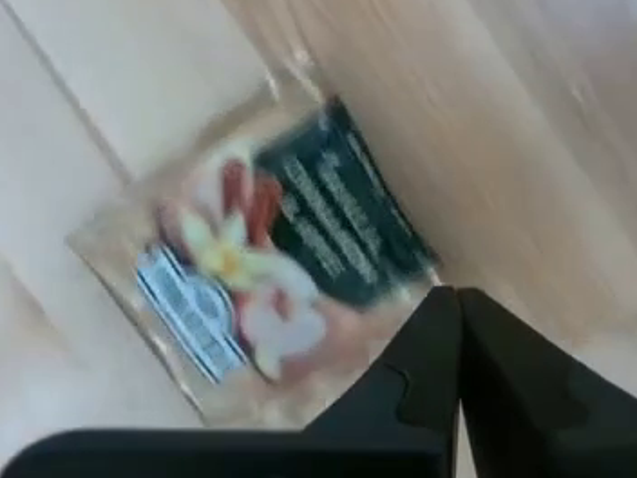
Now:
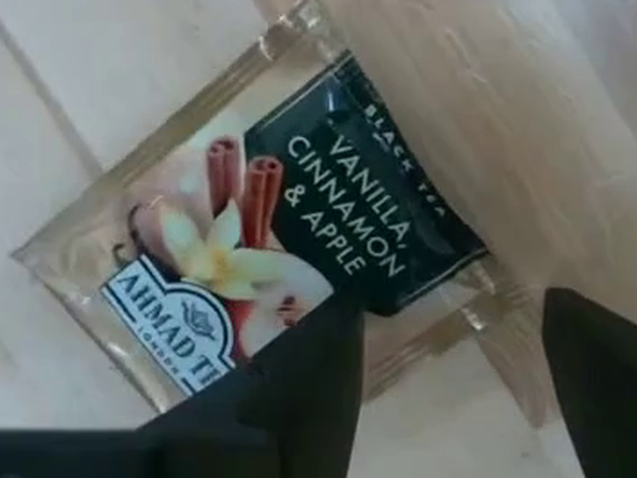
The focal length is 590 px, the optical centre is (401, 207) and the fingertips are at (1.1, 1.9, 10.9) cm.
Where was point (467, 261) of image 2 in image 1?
[425, 263]
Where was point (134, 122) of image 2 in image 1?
[159, 139]
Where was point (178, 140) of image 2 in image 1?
[199, 159]
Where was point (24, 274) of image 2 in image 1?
[76, 260]
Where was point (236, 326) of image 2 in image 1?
[237, 311]
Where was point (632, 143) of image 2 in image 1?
[566, 153]
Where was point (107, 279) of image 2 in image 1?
[140, 268]
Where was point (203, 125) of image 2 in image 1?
[219, 148]
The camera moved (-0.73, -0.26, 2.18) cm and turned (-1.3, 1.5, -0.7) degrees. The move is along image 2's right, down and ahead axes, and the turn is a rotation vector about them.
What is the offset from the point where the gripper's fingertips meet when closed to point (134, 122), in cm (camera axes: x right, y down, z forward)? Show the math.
Match in image 1: (159, 139)
Lens distortion: small
Corrected for the turn = (159, 139) rotated by (1.3, -1.5, 0.7) degrees = (141, 121)
Parallax in x = 141 − 134 = 7 px, too small to triangulate
Estimated depth ≈ 9.8 cm
Right of the camera = (x − centre x) × depth ÷ focal length = (134 − 401) × 9.8 ÷ 590 = -4.4 cm
Down from the camera = (y − centre y) × depth ÷ focal length = (122 − 207) × 9.8 ÷ 590 = -1.4 cm
Offset = (right, down, depth) − fingertips = (-4.4, -1.4, 9.8) − (1.1, 1.9, 10.9) = (-5.5, -3.3, -1.1) cm
Would the fingertips close on that exact spot? no
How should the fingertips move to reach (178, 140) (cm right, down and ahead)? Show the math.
Match in image 1: (199, 159)
Lens distortion: small
Corrected for the turn = (199, 159) rotated by (1.3, -1.5, 0.7) degrees = (182, 142)
Parallax in x = 182 − 178 = 4 px, too small to triangulate
Estimated depth ≈ 9.6 cm
Right of the camera = (x − centre x) × depth ÷ focal length = (178 − 401) × 9.6 ÷ 590 = -3.6 cm
Down from the camera = (y − centre y) × depth ÷ focal length = (140 − 207) × 9.6 ÷ 590 = -1.1 cm
Offset = (right, down, depth) − fingertips = (-3.6, -1.1, 9.6) − (1.1, 1.9, 10.9) = (-4.7, -3.0, -1.3) cm
Would the fingertips close on that exact spot? no
